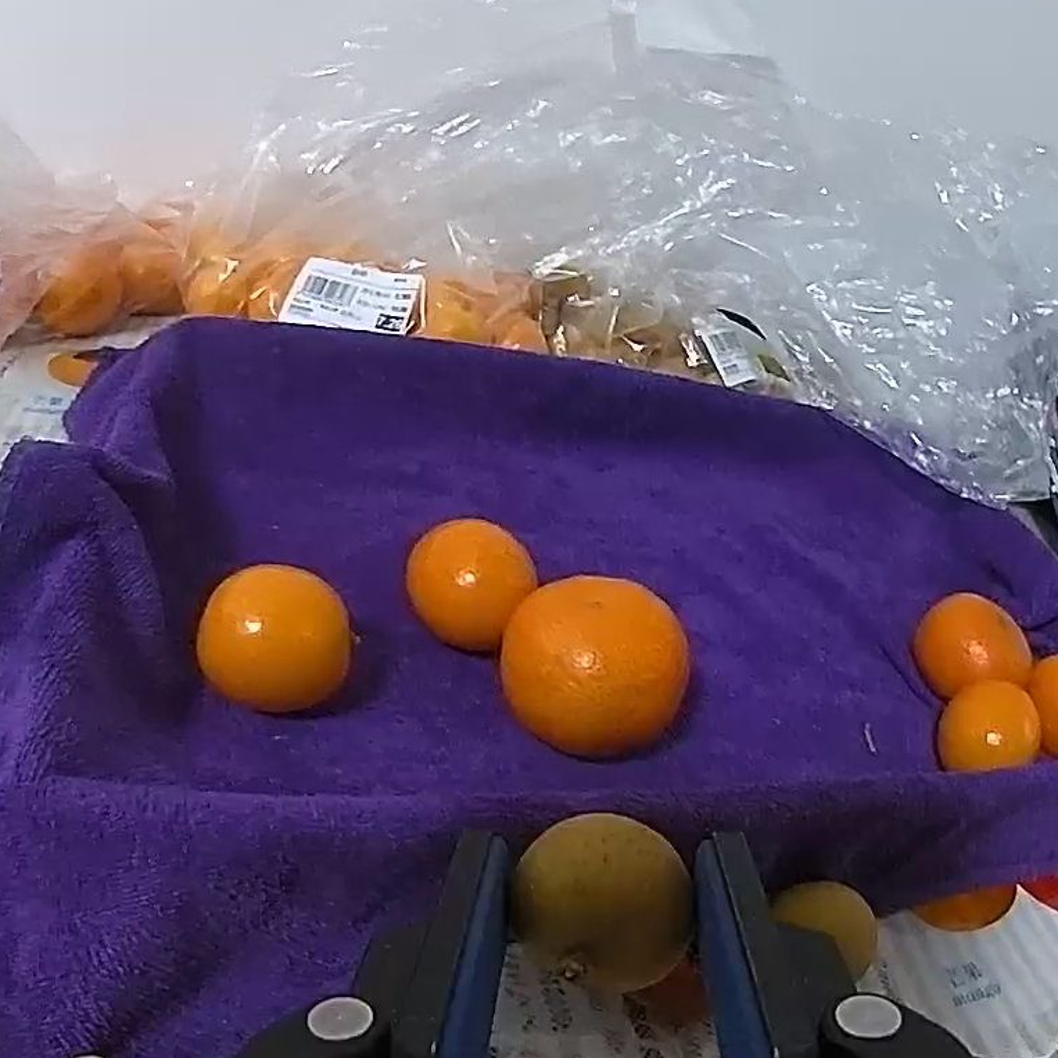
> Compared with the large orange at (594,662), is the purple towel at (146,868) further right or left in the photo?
left
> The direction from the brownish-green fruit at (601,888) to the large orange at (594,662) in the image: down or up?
up
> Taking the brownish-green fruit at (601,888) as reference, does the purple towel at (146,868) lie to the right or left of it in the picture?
left
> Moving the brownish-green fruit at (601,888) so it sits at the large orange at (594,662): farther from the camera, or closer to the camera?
farther
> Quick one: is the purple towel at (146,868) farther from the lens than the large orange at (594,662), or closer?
closer
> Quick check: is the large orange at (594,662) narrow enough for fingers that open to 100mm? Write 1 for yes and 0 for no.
1
